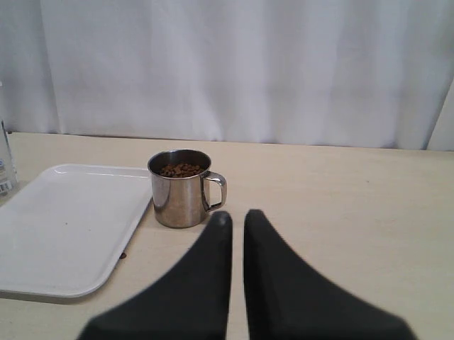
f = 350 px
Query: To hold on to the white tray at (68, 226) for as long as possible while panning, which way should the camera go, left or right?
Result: left
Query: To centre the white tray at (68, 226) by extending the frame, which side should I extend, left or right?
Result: left
